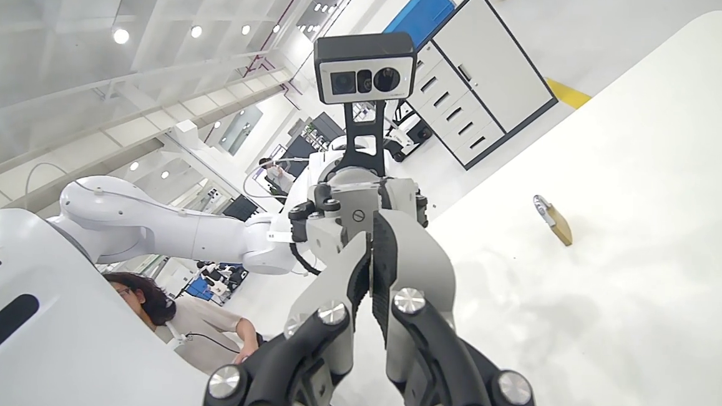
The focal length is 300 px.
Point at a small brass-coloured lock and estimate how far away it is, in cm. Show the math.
Pixel: (555, 220)
Edge pixels: (535, 195), (572, 242)
Span in pixels = sqrt((572 - 535)**2 + (242 - 195)**2) = 60 px
Real span ~ 6.8 cm
Distance = focal length * real span / span in pixels = 300 * 6.8 / 60 = 34.0 cm
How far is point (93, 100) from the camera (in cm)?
388.4
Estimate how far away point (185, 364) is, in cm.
40.6
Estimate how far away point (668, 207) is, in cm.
26.5
